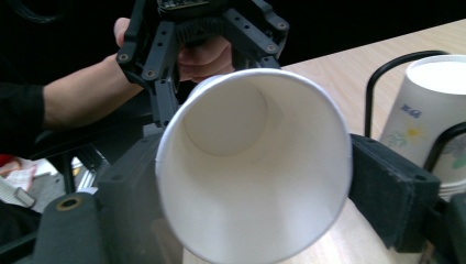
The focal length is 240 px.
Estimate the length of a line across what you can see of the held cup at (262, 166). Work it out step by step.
True size ≈ 6.5 cm
Edges: (156, 166), (352, 166)
Size in the image = 352 - 156 = 196 px
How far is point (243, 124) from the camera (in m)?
0.148
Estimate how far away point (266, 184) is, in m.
0.117
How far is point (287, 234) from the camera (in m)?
0.089
